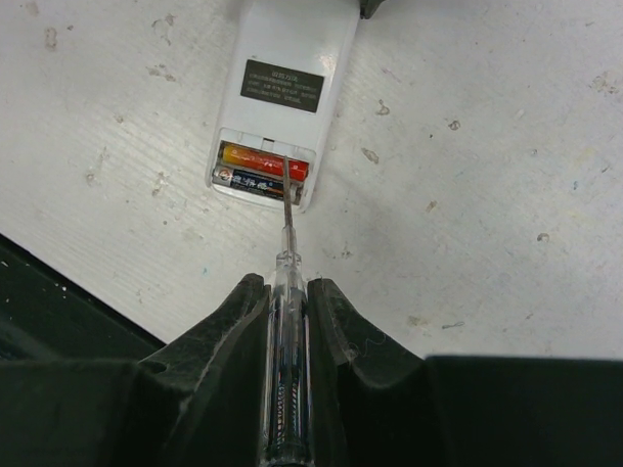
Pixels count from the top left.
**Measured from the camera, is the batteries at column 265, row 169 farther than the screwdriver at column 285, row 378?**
Yes

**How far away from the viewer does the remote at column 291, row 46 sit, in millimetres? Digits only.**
203

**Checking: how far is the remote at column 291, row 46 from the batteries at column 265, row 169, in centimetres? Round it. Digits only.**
6

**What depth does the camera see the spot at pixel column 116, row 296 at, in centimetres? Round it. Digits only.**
25

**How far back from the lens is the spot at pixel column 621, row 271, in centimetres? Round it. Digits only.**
24

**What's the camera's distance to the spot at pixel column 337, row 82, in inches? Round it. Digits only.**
8

